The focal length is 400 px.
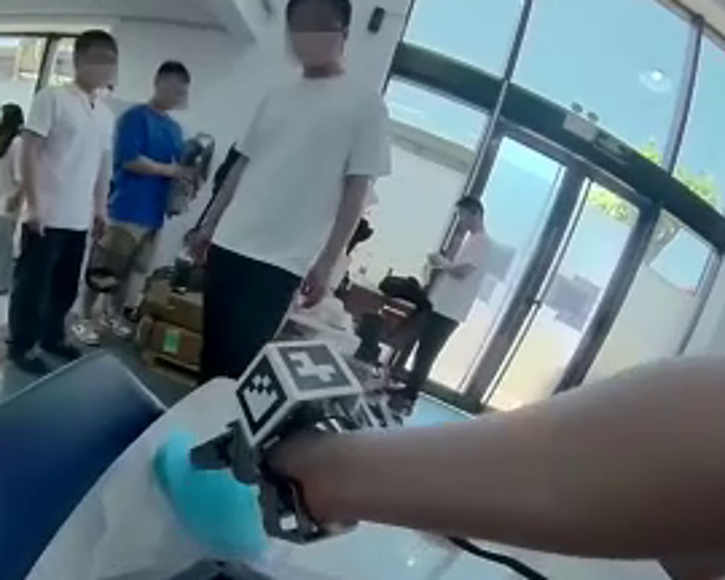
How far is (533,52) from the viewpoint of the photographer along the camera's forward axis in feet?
11.013

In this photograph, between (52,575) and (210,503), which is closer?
(52,575)

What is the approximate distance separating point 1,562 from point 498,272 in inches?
147.00

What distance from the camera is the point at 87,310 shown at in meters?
1.973

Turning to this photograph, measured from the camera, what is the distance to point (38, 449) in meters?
0.290

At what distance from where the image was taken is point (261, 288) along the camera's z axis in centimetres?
135.4

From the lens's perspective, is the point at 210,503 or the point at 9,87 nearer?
the point at 210,503

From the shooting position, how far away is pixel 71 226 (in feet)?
4.722

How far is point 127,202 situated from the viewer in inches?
75.30

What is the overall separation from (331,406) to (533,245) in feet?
11.825

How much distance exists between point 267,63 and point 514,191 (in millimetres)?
2204

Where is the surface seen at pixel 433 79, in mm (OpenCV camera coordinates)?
(638, -1696, 3352)

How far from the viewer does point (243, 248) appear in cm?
133.7

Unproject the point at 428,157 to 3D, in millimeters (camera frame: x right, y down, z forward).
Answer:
(559, -1079, 3469)

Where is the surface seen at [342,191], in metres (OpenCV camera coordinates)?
(-0.057, -0.317, 1.347)

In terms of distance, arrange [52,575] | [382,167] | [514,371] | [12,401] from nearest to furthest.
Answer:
1. [52,575]
2. [12,401]
3. [382,167]
4. [514,371]

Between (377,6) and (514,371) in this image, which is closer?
(377,6)

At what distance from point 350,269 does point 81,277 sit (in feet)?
6.301

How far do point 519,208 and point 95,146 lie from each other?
317.1cm

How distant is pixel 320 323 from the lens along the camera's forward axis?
6.893ft

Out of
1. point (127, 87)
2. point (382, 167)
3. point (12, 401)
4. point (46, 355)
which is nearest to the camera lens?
point (12, 401)

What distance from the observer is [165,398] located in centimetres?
174.7

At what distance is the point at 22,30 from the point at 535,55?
15.927 feet
